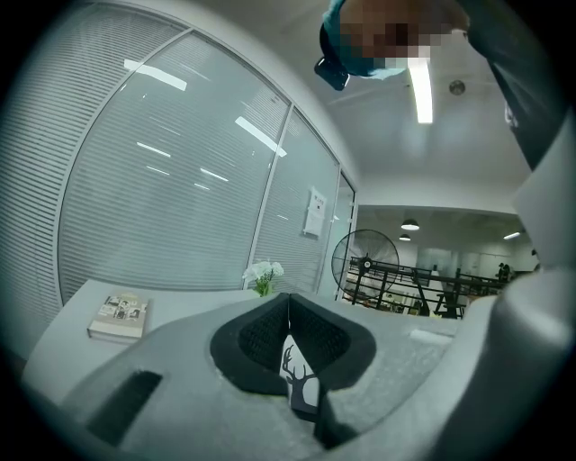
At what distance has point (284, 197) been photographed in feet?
3.55

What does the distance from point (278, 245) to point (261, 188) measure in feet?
1.51

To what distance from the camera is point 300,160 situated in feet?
3.85

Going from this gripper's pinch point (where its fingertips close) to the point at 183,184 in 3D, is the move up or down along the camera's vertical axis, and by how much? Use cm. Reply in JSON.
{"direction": "up", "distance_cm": 27.9}

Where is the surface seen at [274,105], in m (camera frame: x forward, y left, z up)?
(0.878, 0.125, 1.012)

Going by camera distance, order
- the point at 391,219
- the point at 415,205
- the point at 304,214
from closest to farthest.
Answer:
1. the point at 304,214
2. the point at 415,205
3. the point at 391,219

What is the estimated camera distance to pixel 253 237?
0.89 metres

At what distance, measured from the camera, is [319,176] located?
1425 mm

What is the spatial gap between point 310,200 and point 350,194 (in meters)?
1.42

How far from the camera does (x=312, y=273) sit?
59.54 inches

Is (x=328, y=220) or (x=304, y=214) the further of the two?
(x=328, y=220)

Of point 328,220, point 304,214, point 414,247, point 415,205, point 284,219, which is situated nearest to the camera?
point 284,219

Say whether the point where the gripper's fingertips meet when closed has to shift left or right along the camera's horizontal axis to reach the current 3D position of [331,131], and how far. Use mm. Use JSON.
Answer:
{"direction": "right", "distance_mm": 572}

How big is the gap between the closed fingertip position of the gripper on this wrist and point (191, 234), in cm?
72.4

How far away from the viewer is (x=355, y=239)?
1.54 meters

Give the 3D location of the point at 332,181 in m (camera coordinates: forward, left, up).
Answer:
(1.679, -0.565, 0.631)

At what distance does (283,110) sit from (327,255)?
5.522 feet

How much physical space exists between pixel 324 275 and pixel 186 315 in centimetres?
162.4

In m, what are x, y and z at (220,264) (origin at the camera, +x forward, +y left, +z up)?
(0.746, 0.408, -0.208)

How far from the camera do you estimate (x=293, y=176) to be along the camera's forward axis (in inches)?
44.74

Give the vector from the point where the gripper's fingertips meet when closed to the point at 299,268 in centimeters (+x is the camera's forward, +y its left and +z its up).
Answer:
(120.8, -9.0, -33.9)

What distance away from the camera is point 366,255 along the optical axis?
144.5cm

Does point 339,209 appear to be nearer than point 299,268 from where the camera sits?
No

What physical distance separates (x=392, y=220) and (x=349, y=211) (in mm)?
3380

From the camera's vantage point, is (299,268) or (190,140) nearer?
(190,140)

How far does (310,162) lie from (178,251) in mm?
1318

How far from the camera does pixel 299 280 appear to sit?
4.385ft
